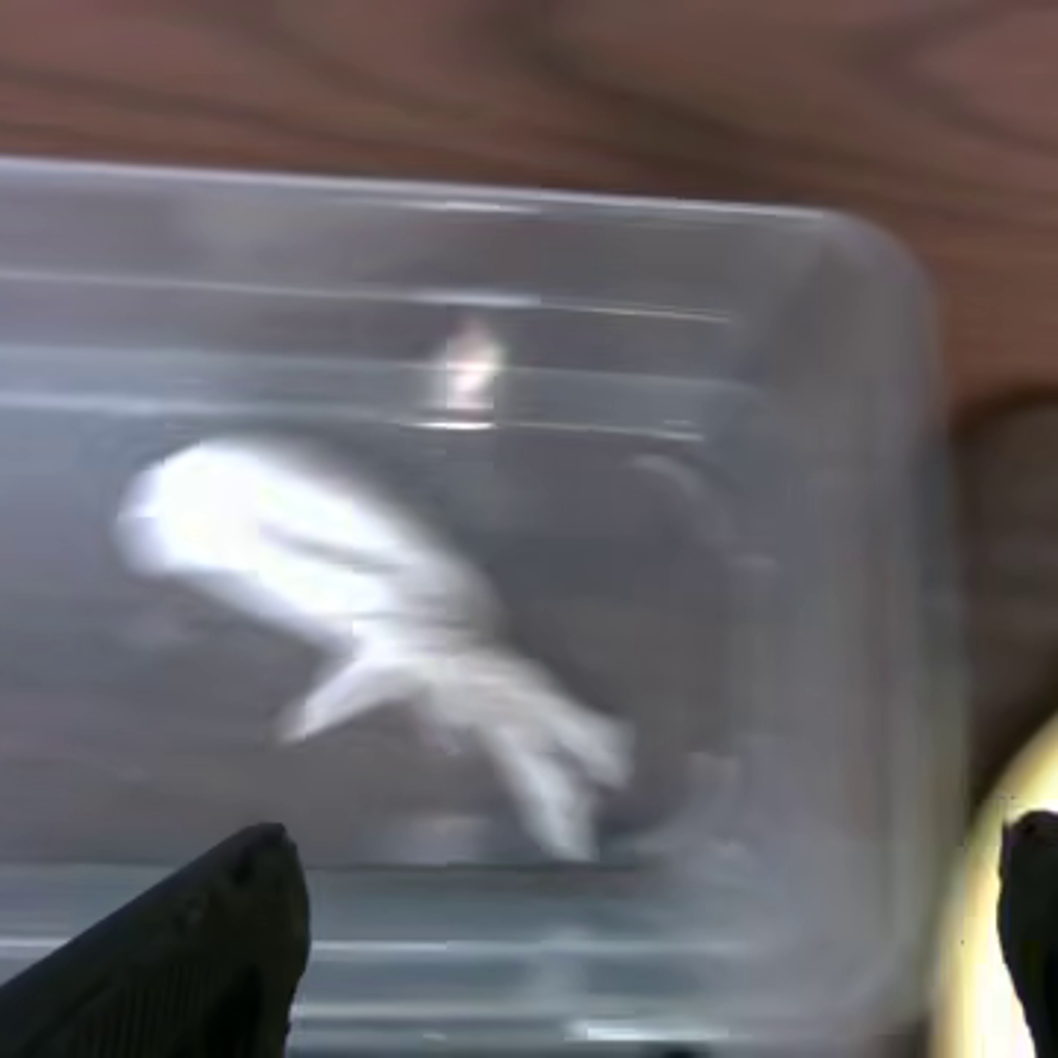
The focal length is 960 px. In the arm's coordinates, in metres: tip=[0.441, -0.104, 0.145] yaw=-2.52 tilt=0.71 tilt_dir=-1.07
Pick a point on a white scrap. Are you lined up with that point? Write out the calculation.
White scrap: pixel (386, 636)
Spot straight below the gripper: (579, 811)
Offset right in the image ≈ -0.046 m
Offset up in the image ≈ 0.039 m
Image right, in the arm's axes = (cos(yaw), sin(yaw)) = (cos(-2.52), sin(-2.52)) = (-0.813, -0.582)
Image up, in the arm's axes = (-sin(yaw), cos(yaw)) = (0.582, -0.813)
Move = offset right · image right + offset up · image up = -0.046 · (-0.813, -0.582) + 0.039 · (0.582, -0.813) = (0.060, -0.005) m
Target = tip + move = (0.441, -0.104) + (0.060, -0.005) = (0.501, -0.109) m
Length of the move = √(0.060² + (-0.005)²) = 0.060 m
Lined up (within 0.02 m)? 0.060 ≥ 0.02, so no
